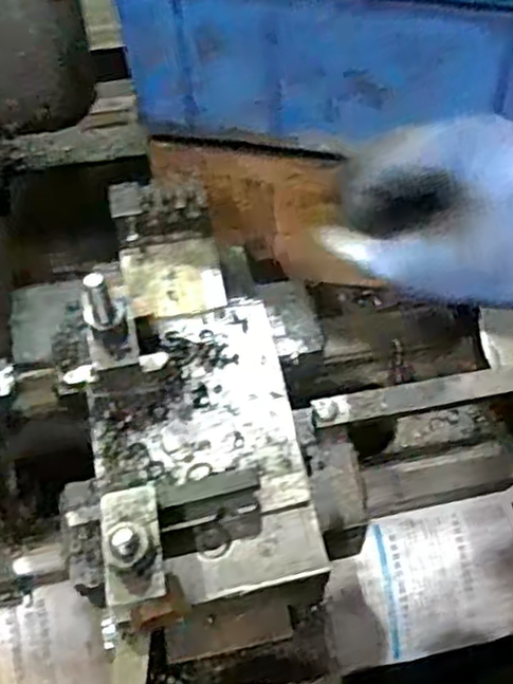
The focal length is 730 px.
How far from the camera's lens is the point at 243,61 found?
52.9cm

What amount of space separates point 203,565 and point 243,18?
353mm

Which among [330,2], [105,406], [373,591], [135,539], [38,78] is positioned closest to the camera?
[135,539]

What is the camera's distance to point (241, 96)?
0.553 meters

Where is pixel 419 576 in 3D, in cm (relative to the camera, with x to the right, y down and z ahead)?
(12.0, 17.4, 52.5)

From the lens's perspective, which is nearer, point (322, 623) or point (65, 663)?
point (322, 623)

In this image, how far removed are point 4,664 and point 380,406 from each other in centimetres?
32.6

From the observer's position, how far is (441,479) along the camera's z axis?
474 millimetres

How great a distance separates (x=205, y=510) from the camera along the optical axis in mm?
376

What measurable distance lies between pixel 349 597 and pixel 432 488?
114mm

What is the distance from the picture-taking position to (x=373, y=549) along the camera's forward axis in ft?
1.737

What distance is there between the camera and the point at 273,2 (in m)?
0.485

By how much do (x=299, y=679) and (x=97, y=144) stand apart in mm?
640

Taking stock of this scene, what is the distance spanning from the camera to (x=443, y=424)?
1.698ft

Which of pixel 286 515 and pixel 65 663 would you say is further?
pixel 65 663

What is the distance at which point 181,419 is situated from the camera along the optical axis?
1.379ft

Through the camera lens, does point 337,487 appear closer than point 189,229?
Yes

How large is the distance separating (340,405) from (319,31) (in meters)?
0.247

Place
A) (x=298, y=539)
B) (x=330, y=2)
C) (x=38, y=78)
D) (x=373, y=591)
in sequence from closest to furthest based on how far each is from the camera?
(x=298, y=539)
(x=330, y=2)
(x=373, y=591)
(x=38, y=78)

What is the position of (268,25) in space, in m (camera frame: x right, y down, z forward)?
(0.009, -0.210, 0.502)

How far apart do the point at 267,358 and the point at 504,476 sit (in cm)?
18.5

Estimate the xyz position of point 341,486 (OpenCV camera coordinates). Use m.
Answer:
(0.053, 0.092, 0.453)

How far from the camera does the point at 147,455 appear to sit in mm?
408
